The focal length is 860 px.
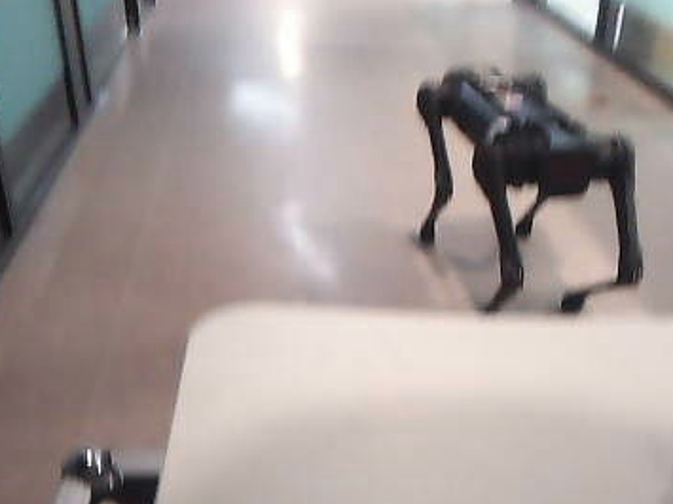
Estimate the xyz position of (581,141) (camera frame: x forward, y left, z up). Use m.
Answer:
(1.659, -0.466, 0.211)

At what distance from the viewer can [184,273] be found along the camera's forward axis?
214.1 cm

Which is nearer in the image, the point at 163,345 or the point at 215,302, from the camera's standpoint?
the point at 163,345

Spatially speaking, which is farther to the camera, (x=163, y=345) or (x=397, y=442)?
(x=163, y=345)

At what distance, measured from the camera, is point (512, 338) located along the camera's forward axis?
58.2 centimetres

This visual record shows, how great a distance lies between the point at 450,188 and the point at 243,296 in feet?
1.928

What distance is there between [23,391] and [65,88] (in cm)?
143.7

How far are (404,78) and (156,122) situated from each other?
42.26 inches

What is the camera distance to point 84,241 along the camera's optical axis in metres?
2.321

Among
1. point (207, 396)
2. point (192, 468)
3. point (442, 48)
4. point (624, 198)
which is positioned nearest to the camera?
point (192, 468)

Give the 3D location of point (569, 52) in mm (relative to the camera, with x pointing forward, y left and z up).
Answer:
(3911, -1041, 893)

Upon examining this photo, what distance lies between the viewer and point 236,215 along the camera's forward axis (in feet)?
8.040

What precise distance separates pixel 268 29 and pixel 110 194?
2094mm

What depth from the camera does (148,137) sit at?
304.3 cm

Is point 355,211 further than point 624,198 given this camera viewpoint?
Yes

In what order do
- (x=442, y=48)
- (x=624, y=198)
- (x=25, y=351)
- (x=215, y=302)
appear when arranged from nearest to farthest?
(x=624, y=198), (x=25, y=351), (x=215, y=302), (x=442, y=48)

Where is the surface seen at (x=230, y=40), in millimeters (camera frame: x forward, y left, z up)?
(4251, 520, 1034)

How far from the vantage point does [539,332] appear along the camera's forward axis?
1.934ft

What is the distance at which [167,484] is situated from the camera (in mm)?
453

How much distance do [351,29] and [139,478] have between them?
12.730ft

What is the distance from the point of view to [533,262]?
7.092ft

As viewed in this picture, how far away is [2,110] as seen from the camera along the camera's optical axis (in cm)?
218.4

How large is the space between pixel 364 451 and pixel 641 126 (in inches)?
111.24
